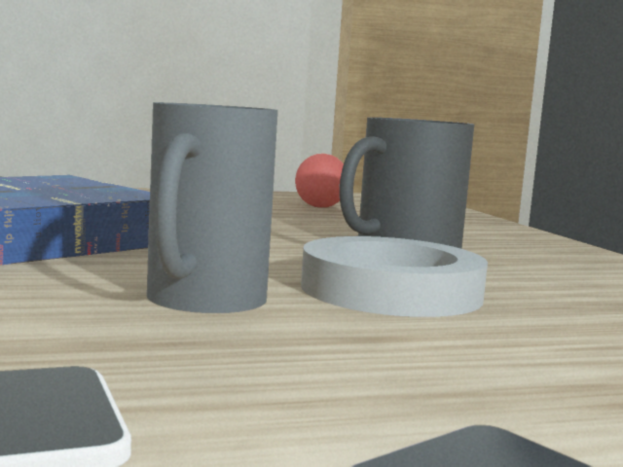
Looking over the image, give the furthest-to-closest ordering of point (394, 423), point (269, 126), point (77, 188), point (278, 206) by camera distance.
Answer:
1. point (278, 206)
2. point (77, 188)
3. point (269, 126)
4. point (394, 423)

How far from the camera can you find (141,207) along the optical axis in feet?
1.841

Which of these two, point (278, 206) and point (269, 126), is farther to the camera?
point (278, 206)

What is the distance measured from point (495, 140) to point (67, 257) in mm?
2492

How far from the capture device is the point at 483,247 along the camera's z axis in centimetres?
66.8

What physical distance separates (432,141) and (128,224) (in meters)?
0.220

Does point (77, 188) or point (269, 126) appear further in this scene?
point (77, 188)

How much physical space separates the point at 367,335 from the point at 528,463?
15.6 centimetres

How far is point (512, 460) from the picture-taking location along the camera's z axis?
249 millimetres

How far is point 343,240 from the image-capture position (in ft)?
1.700

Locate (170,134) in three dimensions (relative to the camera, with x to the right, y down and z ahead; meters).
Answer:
(-0.072, -0.050, 0.405)

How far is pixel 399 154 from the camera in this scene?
1.861 ft

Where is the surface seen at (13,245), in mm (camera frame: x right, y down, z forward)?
(-187, 8, 493)

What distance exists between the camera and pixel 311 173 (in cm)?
81.1

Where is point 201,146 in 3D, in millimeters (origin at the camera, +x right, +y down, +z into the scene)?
(-55, -44, 400)

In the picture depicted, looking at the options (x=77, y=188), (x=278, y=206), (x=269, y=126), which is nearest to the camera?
(x=269, y=126)

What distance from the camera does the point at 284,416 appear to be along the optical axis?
0.289m

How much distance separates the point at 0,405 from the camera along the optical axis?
26.0cm

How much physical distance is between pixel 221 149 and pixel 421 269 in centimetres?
13.1

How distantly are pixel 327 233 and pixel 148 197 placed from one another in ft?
0.575

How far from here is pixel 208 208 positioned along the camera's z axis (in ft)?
1.332

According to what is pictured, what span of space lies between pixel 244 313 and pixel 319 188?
0.403 meters
